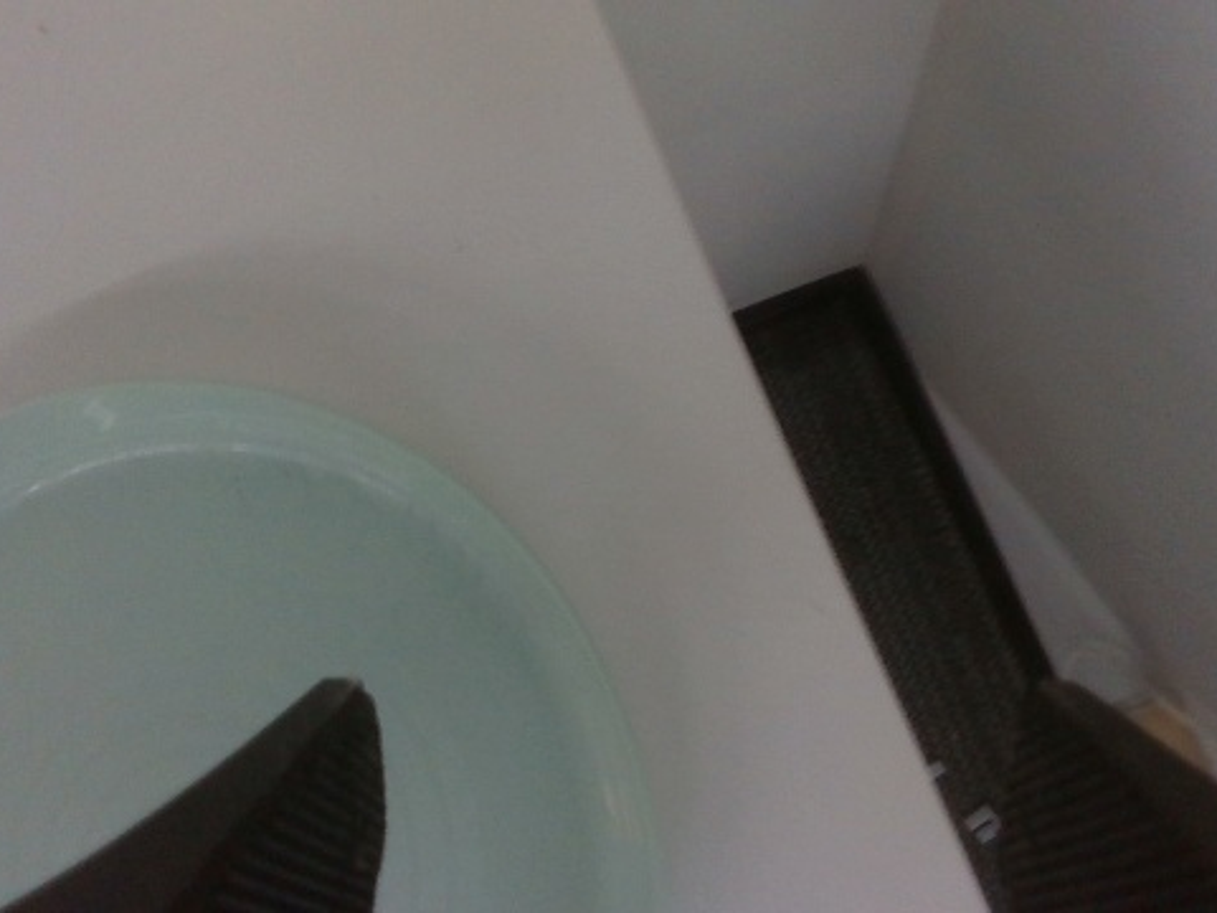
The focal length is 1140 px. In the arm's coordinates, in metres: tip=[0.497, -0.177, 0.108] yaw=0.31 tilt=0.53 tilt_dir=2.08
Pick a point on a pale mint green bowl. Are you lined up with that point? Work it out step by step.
Pale mint green bowl: pixel (166, 549)
Where the gripper would land: (724, 720)
Error right in the image ~ -0.112 m
Error up in the image ~ 0.034 m
Image right, in the arm's axes = (cos(yaw), sin(yaw)) = (cos(0.31), sin(0.31)) = (0.952, 0.305)
Image up, in the arm's axes = (-sin(yaw), cos(yaw)) = (-0.305, 0.952)
Move = error right * image right + error up * image up = -0.112 * (0.952, 0.305) + 0.034 * (-0.305, 0.952) = (-0.117, -0.002) m
Goal = tip + move = (0.497, -0.177) + (-0.117, -0.002) = (0.380, -0.179) m
Length of the move = sqrt((-0.117)**2 + (-0.002)**2) = 0.117 m
Lined up (within 0.02 m)? 0.117 >= 0.02, so no
